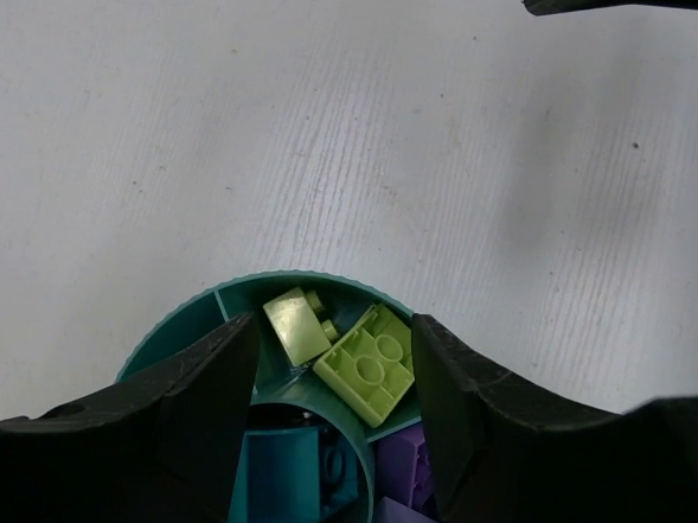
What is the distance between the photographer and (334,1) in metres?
0.291

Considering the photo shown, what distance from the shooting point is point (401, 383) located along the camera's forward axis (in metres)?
0.179

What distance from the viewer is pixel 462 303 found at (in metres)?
0.262

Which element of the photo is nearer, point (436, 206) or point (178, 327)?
point (178, 327)

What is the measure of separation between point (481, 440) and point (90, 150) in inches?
11.83

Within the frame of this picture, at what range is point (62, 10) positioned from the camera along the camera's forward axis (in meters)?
0.302

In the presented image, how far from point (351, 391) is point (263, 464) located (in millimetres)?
39

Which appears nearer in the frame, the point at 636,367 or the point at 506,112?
the point at 636,367

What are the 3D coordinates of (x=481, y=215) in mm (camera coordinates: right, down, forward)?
(76, -27, 268)

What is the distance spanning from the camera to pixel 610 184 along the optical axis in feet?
0.870

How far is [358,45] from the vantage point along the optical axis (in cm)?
28.6

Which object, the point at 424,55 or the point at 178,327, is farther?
the point at 424,55

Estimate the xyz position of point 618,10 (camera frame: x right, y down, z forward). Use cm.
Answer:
(16.1, -15.0, 27.8)

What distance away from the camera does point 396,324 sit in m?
0.194

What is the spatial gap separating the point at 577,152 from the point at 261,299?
0.200m

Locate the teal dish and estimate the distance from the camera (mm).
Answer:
[277,278], 181 mm

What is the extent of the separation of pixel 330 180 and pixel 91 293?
0.519ft

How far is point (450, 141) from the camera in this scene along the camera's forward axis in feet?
0.901
